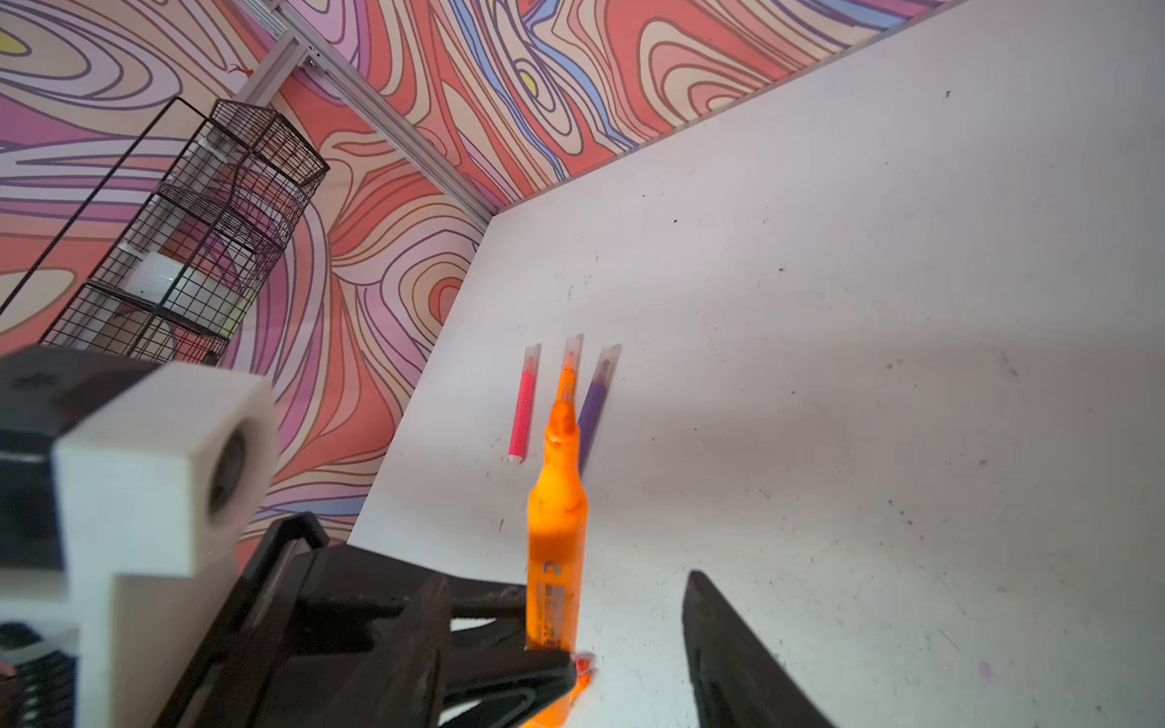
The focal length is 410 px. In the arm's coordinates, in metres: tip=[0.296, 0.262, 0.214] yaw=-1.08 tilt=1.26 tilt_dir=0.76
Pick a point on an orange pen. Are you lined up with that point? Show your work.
Orange pen: pixel (556, 496)
Going straight down, the gripper lands at: (803, 664)
Error right in the image ≈ 0.005 m (measured in the arm's xy plane; from this camera angle, the point appears left of the landing spot)
Error up in the image ≈ 0.019 m
Image right, in the arm's axes = (cos(yaw), sin(yaw)) = (cos(-1.08), sin(-1.08)) = (0.471, -0.882)
Image up, in the arm's axes = (-sin(yaw), cos(yaw)) = (0.882, 0.471)
Move = error right * image right + error up * image up = 0.005 * (0.471, -0.882) + 0.019 * (0.882, 0.471) = (0.019, 0.005) m
Goal = tip + move = (0.296, 0.262) + (0.019, 0.005) = (0.315, 0.267) m
Length of the move = sqrt(0.019^2 + 0.005^2) = 0.01965 m
Lined up (within 0.02 m)? 0.01965 < 0.02, so yes
